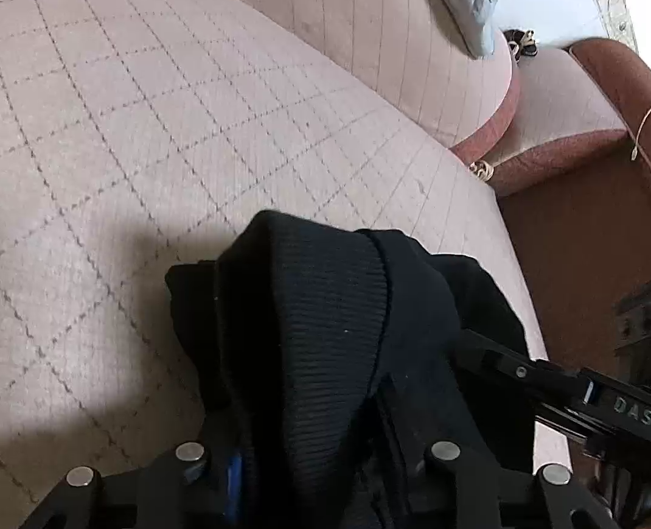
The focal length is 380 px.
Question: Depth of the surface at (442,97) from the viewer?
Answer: 48.2 centimeters.

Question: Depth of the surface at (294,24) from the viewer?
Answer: 35.5 centimeters.

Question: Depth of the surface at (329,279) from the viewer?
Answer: 10.2 centimeters.

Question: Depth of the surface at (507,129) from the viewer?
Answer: 62.9 centimeters.

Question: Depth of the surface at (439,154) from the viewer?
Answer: 50.6 centimeters.

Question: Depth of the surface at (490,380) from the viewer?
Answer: 15.2 centimeters.

